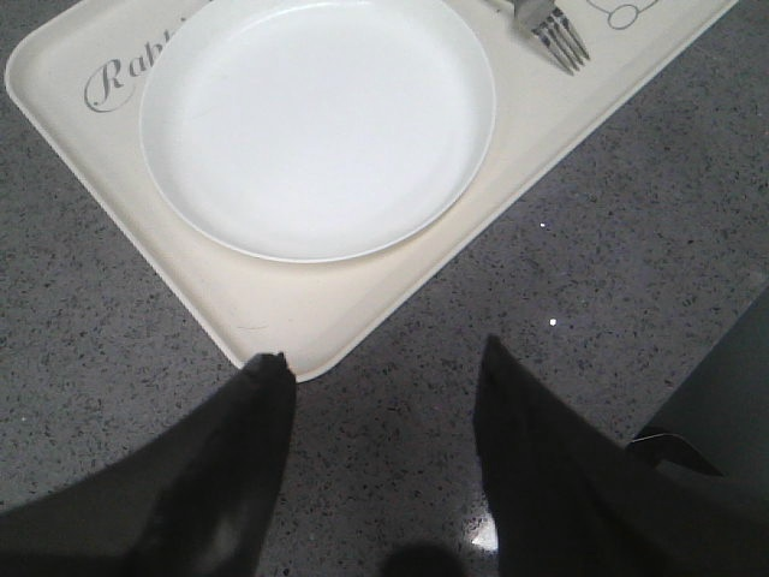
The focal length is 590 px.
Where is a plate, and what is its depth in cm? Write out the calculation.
Position in the image: (314, 129)
Opposite edges: (141, 131), (492, 131)
Size in the image = 492 − 141 = 351 px
Real size ≈ 18.0 cm
Distance = focal length × real size / size in the image = 590 × 18.0 / 351 = 30.3 cm
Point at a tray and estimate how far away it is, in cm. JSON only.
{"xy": [76, 75], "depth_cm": 34.6}
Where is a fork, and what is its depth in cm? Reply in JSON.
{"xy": [565, 45], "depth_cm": 33.3}
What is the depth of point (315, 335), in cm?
27.9
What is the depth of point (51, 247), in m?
0.30
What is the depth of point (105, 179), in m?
0.32
